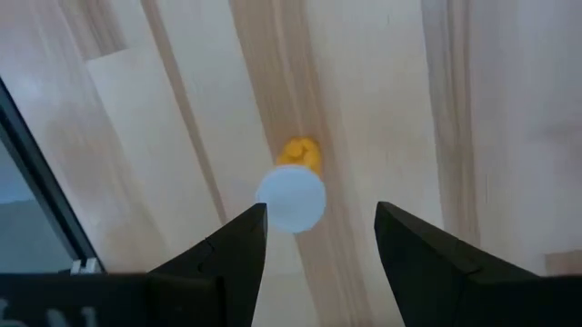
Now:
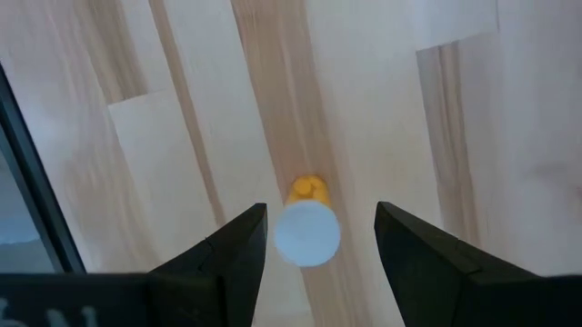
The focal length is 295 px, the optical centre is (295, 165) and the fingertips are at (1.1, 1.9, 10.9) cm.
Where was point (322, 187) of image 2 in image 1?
[314, 148]
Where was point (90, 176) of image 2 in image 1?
[76, 134]
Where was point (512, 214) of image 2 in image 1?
[513, 179]
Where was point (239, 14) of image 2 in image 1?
out of view
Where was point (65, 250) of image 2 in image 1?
[66, 219]
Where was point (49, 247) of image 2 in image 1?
[52, 219]
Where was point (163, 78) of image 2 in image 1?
[140, 31]
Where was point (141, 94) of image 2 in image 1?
[119, 50]
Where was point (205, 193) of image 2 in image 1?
[193, 153]
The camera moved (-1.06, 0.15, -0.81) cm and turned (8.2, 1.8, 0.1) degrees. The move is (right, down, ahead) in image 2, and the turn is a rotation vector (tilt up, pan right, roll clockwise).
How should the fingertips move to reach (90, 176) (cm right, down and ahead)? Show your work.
In image 1: (76, 134)
Lens distortion: small
Corrected for the turn = (76, 134) rotated by (-8.2, -1.8, -0.1) degrees = (62, 177)
Shift in x = 62 − 90 = -28 px
Pixels from centre = 62 − 295 = -233 px
Depth = (focal length × move right − pixels from centre × move ahead) / shift = (295 × (-1.06) − (-233) × (-0.81)) / (-28) = (-312.7 − 188.73) / (-28) = -501.43 / (-28) = 17.9 cm
Right of the camera ≈ -12.6 cm
Down from the camera ≈ 0.7 cm
Offset = (right, down, depth) − fingertips = (-12.6, 0.7, 17.9) − (1.1, 1.9, 10.9) = (-13.7, -1.2, 7.0) cm
Between the fingers? no
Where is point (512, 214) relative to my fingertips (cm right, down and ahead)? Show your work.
In image 1: (513, 179)
Lens distortion: small
Corrected for the turn = (513, 179) rotated by (-8.2, -1.8, -0.1) degrees = (503, 221)
Shift in x = 503 − 512 = -9 px, too small to triangulate
Depth by eye ≈ 16.9 cm
Right of the camera ≈ 12.6 cm
Down from the camera ≈ 2.9 cm
Offset = (right, down, depth) − fingertips = (12.6, 2.9, 16.9) − (1.1, 1.9, 10.9) = (11.5, 1.0, 6.0) cm
Between the fingers? no
